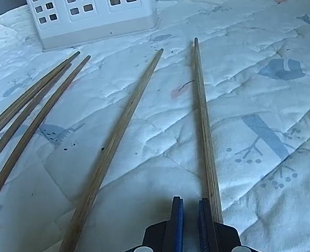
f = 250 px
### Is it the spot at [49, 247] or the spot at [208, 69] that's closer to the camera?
spot at [49, 247]

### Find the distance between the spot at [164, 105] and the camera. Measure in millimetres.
194

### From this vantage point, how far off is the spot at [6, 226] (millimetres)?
136

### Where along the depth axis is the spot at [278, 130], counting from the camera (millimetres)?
150

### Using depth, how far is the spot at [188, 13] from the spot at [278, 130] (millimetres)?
286

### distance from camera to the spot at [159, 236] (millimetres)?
87

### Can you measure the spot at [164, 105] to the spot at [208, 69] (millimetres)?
61

